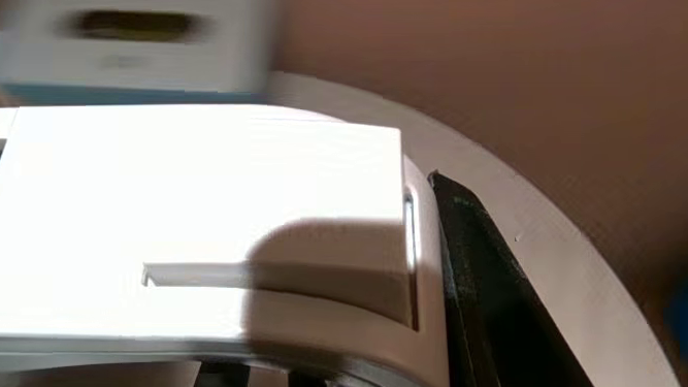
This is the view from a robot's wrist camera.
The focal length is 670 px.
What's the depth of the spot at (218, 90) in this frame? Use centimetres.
Approximately 39.7 cm.
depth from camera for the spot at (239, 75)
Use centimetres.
The depth is 40.3 cm.
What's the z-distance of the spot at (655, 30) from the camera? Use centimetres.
About 51.6 cm from the camera.
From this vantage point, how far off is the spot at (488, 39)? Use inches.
Somewhere near 20.7 in.
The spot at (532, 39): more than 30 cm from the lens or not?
yes
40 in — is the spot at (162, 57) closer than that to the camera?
yes
